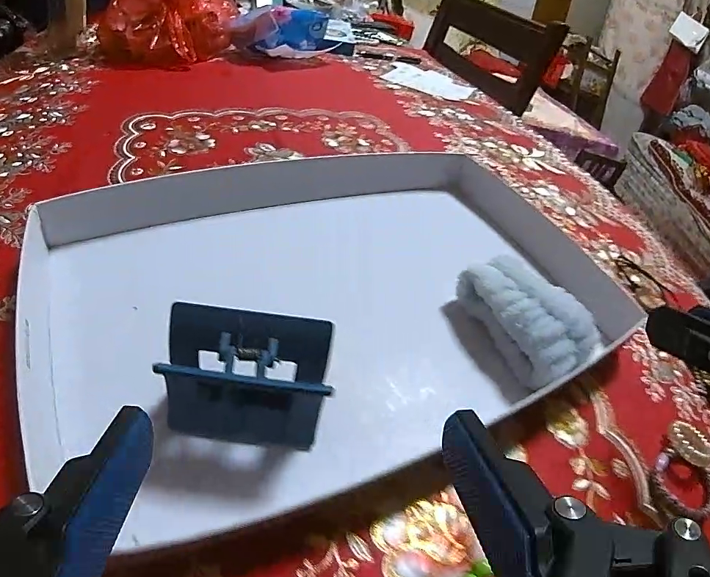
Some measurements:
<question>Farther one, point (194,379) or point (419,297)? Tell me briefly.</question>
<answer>It would be point (419,297).</answer>
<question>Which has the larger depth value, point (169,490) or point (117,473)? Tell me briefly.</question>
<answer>That's point (169,490).</answer>
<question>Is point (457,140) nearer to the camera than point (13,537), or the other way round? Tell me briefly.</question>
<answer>point (13,537)</answer>
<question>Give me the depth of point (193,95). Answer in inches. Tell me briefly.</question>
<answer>About 18.2 in.</answer>
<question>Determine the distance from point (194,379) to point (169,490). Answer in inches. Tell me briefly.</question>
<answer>Somewhere around 1.9 in.</answer>
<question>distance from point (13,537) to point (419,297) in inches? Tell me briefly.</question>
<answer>Just about 9.5 in.</answer>
